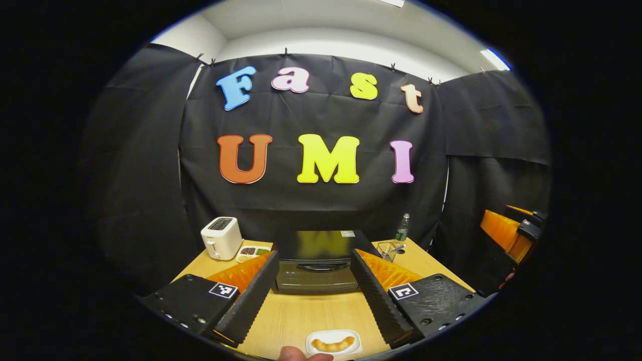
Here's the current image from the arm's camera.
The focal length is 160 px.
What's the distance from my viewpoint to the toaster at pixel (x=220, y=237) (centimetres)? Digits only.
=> 48.5
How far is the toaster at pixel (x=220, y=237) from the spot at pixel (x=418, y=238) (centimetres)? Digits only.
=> 111.2
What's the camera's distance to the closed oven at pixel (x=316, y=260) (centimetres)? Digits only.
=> 35.5
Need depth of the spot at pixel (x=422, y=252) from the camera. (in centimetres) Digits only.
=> 56.5
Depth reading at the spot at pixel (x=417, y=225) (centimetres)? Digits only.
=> 85.0
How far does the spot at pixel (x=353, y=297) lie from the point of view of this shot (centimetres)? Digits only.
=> 36.9
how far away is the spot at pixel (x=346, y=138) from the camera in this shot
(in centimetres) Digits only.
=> 81.8
